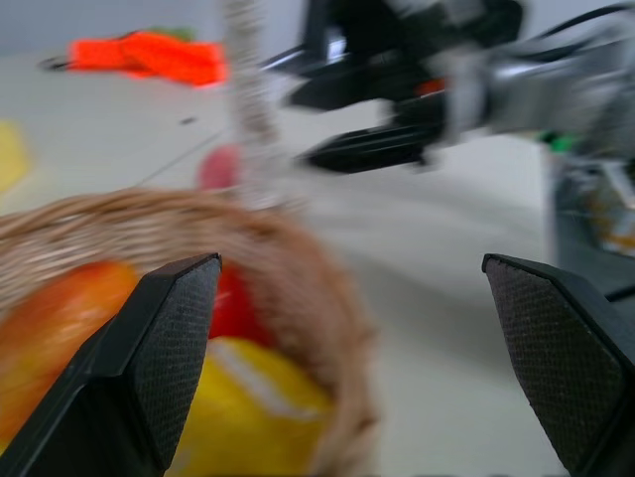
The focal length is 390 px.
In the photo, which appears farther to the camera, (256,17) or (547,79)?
(547,79)

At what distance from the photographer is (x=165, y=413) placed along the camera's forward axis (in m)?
0.07

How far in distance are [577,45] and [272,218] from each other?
0.686 feet

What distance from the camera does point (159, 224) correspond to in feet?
0.72

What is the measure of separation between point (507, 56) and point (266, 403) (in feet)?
0.79

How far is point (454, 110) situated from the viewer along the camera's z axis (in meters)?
0.24

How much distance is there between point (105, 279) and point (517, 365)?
0.19 meters

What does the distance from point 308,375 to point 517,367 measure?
12.3cm

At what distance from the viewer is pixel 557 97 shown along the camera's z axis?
0.23m

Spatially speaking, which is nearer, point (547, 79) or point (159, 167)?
point (547, 79)

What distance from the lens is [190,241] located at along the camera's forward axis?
226 millimetres

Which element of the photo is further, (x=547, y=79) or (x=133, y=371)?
(x=547, y=79)

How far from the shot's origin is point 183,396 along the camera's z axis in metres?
0.08

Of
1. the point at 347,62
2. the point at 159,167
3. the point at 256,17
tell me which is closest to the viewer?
the point at 256,17

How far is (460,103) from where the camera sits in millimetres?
238

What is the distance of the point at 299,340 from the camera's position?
0.677 ft

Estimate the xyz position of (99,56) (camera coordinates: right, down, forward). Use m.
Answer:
(-0.344, -0.291, 0.614)

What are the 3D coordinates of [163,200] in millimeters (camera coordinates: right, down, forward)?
(-83, -21, 211)

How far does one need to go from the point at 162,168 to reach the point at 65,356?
0.27 meters

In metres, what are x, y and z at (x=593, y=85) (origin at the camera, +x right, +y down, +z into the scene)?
(0.161, -0.090, 0.226)

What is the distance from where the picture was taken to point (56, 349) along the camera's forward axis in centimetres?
17.6

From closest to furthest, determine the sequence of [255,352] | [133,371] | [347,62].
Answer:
[133,371], [255,352], [347,62]

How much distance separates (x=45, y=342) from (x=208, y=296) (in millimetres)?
131
